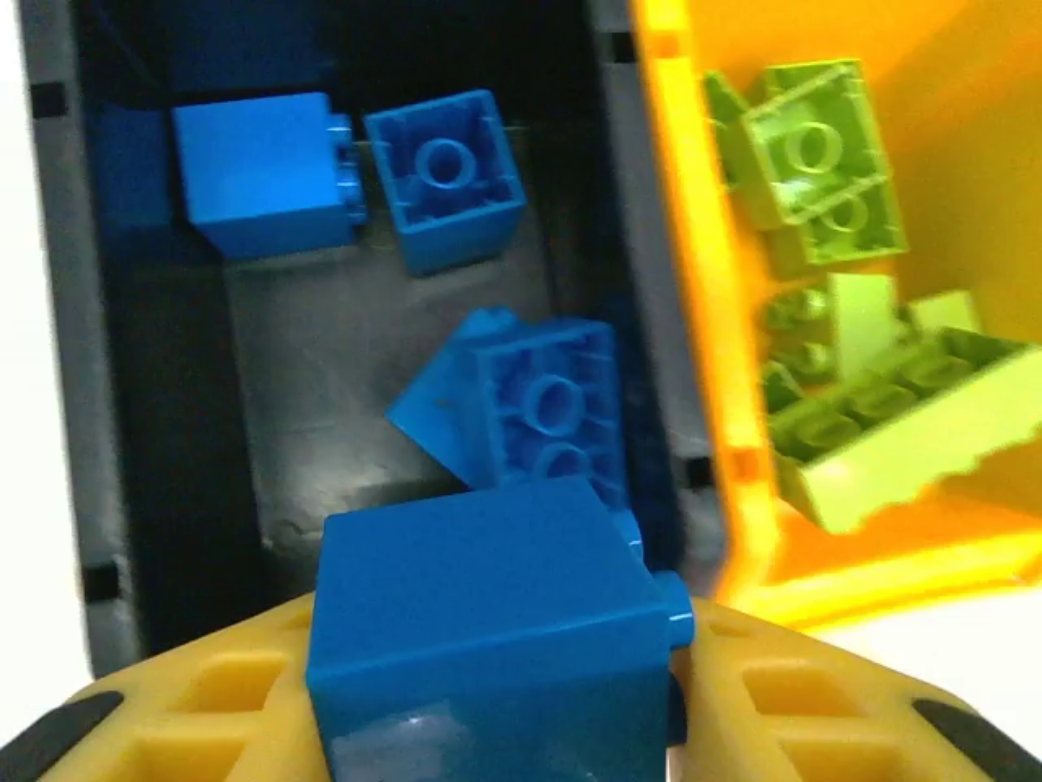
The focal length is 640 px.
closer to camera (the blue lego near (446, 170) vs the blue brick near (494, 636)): the blue brick
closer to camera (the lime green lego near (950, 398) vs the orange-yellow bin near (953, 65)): the lime green lego
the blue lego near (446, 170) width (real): 32 mm
